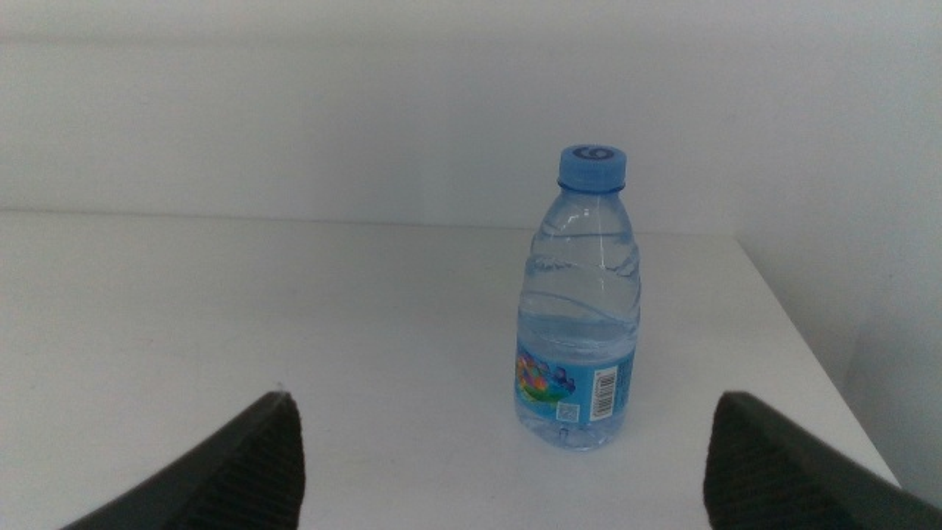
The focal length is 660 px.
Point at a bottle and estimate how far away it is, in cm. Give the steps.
Pixel: (580, 295)
Edges: (571, 448), (588, 146)
Size in pixels = sqrt((588 - 571)^2 + (448 - 146)^2) = 302 px
True size ≈ 16.7 cm
Depth = focal length * true size / size in pixels = 660 * 16.7 / 302 = 36.5 cm
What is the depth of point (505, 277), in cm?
57.4
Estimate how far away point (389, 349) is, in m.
0.472
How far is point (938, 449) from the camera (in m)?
0.518
